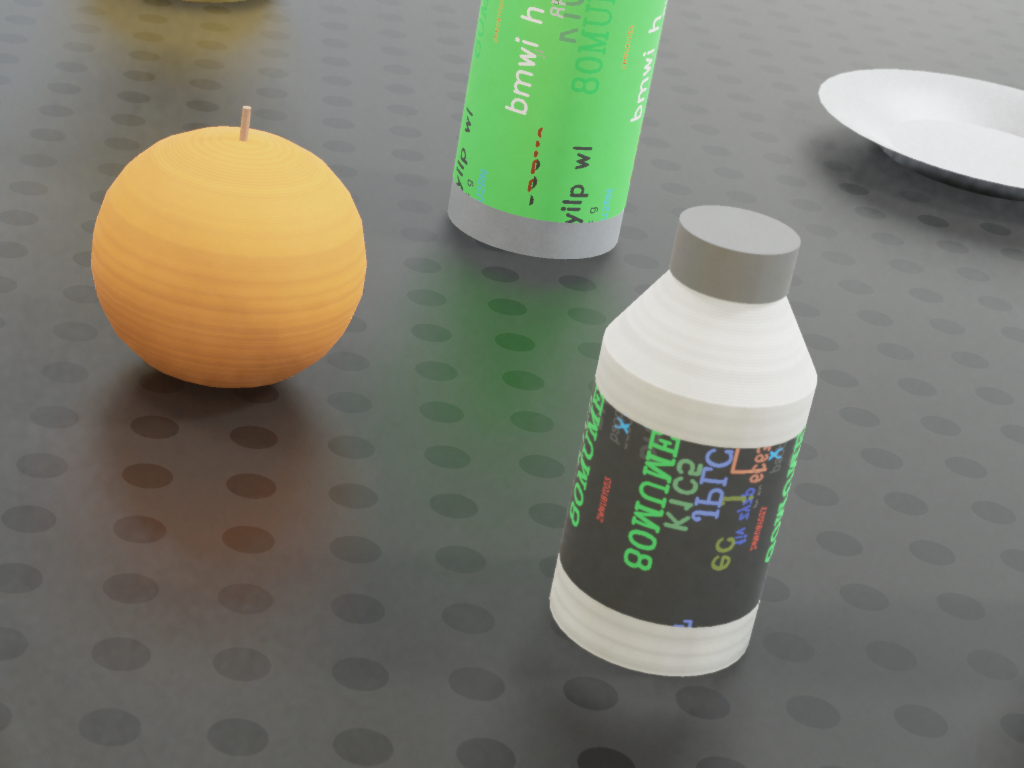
Estimate the camera's range to the bottle at column 688, row 453. Reply in plain English.
That's 47.2 cm.
Compare the surface at column 701, row 229 with the surface at column 226, row 220: which one is closer to the camera? Reply in plain English.
The nearer one is the surface at column 701, row 229.
What's the length of the vector from the surface at column 453, row 125 to the bottle at column 688, row 453? Reply in plain English.
About 41.6 cm, straight-line.
